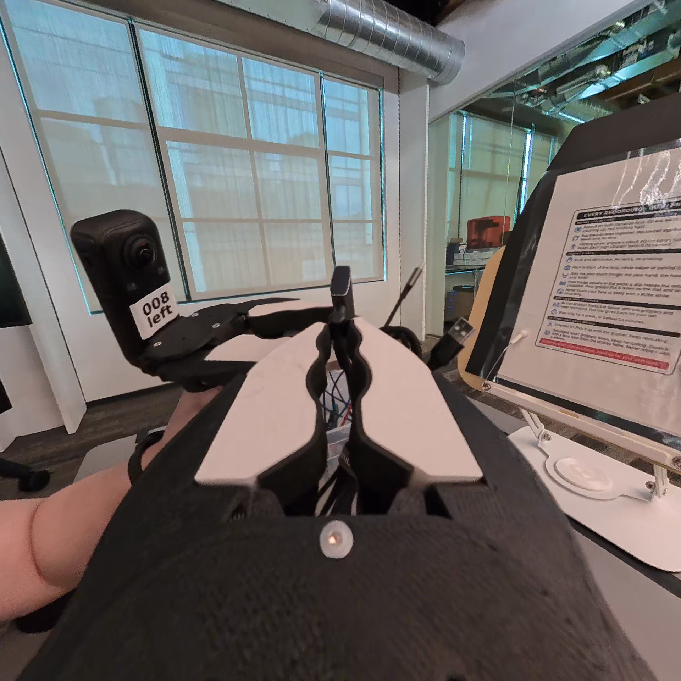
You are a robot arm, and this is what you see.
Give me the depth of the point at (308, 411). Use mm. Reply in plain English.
Somewhere near 81 millimeters.
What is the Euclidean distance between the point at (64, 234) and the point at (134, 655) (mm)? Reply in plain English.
Just about 2977 millimeters.
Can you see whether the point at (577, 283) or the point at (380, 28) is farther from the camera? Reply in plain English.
The point at (380, 28) is the farther one.
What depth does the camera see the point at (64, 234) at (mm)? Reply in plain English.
Depth: 2093 millimeters.
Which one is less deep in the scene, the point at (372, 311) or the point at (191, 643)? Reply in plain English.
The point at (191, 643) sits closer.
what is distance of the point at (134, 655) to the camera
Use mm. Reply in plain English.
Close to 38 millimeters.
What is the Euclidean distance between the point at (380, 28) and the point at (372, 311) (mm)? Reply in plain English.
I get 2483 millimeters.
